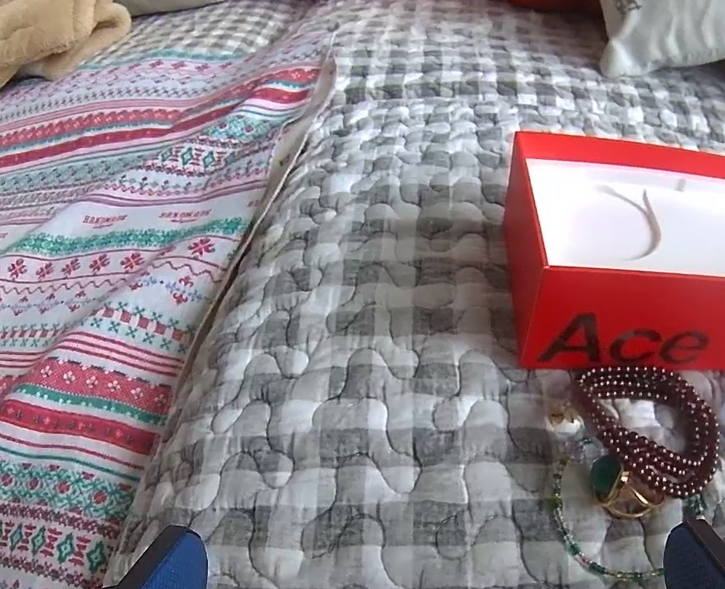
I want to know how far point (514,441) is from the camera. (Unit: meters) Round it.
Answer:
0.19
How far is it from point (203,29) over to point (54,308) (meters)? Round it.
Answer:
0.50
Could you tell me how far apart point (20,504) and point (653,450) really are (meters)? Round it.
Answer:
0.30
